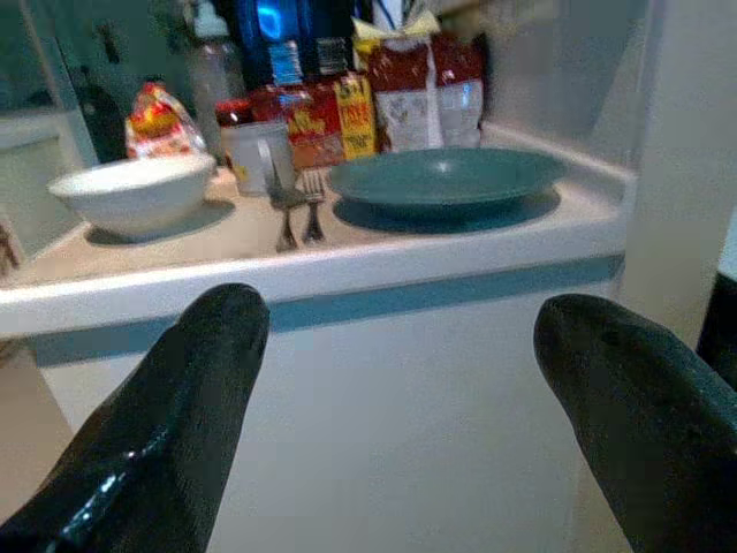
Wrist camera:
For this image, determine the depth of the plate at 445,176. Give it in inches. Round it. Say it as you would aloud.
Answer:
twenty-one inches
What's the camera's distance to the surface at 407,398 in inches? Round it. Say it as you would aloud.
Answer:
nineteen inches
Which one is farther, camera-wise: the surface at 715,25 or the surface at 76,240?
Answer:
the surface at 76,240
